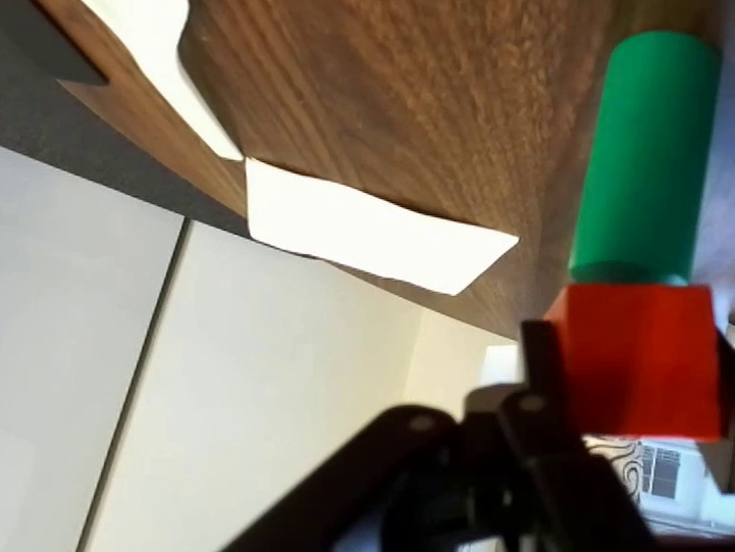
(1) Of the green block at (x=651, y=154) and point (x=322, y=111), is the latter farther from the camera? (yes/no)
Solution: yes
(2) Which is the far one, the orange block at (x=640, y=360) or point (x=643, y=279)?
Solution: point (x=643, y=279)
(3) Depth of point (x=277, y=443) from the viewer?
Solution: 1.593m
(4) Given point (x=135, y=335) and point (x=325, y=212), return the one closer to the camera.
Solution: point (x=325, y=212)
